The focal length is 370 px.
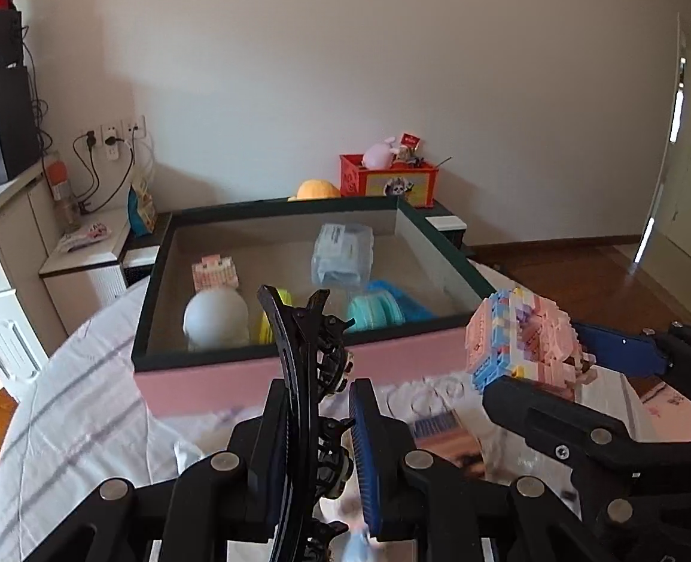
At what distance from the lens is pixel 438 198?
1.661m

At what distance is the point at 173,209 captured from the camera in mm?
1299

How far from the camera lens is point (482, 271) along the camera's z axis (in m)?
0.423

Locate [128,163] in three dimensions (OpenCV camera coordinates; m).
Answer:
(-0.776, -0.436, 1.124)

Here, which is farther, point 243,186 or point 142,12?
point 243,186

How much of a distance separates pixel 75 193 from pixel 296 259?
120.3 cm

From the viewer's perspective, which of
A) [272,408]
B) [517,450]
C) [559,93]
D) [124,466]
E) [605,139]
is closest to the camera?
[272,408]

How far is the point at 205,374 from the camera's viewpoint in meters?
0.221

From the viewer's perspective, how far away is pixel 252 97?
1.182 metres

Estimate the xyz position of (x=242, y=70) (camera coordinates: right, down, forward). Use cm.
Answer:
(-34.9, -75.0, 111.7)

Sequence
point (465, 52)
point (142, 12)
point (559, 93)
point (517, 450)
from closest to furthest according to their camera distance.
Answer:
point (517, 450) < point (142, 12) < point (465, 52) < point (559, 93)

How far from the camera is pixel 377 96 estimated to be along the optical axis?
52.02 inches

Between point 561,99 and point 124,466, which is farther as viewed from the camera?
point 561,99

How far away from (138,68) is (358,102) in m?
0.833

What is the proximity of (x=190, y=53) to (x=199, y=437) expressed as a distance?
1278 millimetres

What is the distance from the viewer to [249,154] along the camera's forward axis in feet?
4.233

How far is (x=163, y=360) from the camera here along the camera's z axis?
0.209 meters

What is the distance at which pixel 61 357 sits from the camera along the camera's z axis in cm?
25.9

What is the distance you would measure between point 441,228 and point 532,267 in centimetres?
100.9

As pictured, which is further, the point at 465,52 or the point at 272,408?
the point at 465,52

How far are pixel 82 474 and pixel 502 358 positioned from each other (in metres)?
0.258

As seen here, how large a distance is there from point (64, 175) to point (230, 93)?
666 mm

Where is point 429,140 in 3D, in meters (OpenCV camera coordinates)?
(0.368, -0.606, 1.488)
